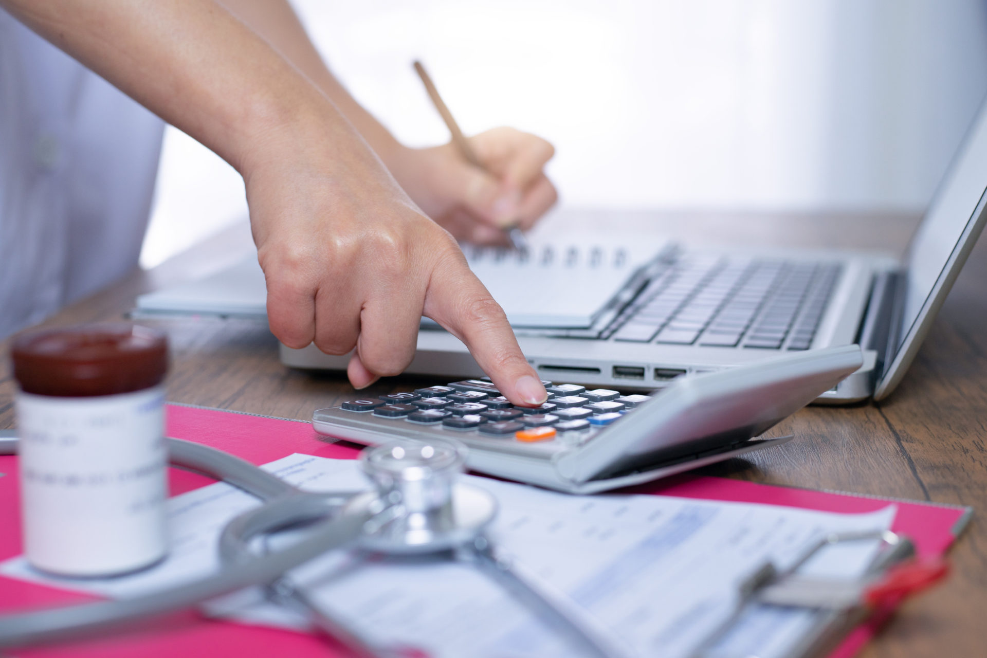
Q1. Is the pill bottle's width under 1.7 cm? (Y/N)
A1. N

Q2. Looking at this picture, how long is the brown bottle cap? Tell me briefly.
A2. Somewhere around 4.4 cm.

Q3. What's the depth to the silver calculator at 600,420? Tell me briefly.
A3. 49.5 cm from the camera.

Q4. What is the longest measurement of the silver calculator at 600,420? Tell me briefly.
A4. I make the silver calculator at 600,420 about 19.4 cm.

Q5. How long do you think the pill bottle is? Tell me briefly.
A5. 7.4 cm, roughly.

